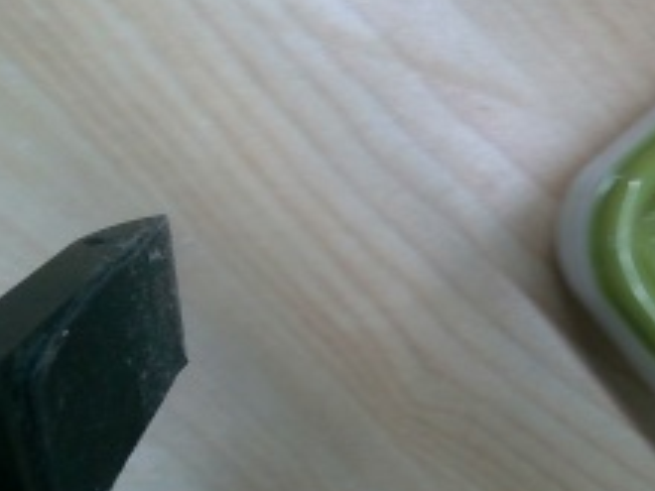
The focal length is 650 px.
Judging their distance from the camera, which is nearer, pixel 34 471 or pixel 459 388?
pixel 34 471

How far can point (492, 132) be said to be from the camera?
0.509 ft

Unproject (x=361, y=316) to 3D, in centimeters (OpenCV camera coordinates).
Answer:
(0.9, 1.7, 15.8)

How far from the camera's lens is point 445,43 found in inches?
6.09

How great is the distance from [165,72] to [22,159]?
0.038 m

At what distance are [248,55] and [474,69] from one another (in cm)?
5.4

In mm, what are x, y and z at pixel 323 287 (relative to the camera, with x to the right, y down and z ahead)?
(0, 10, 158)

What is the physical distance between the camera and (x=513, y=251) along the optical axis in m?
0.156

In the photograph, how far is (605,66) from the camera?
0.153 m

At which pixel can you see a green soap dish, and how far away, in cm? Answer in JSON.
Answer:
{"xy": [623, 233], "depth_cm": 12.1}

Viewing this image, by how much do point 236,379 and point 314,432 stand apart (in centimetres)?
2.3

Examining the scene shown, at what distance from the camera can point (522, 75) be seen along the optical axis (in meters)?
0.154

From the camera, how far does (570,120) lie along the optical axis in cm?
15.4

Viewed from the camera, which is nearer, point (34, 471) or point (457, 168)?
point (34, 471)

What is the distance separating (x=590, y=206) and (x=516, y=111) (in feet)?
0.124

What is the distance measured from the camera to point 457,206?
0.156 meters

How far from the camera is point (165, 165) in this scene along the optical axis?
0.159 m
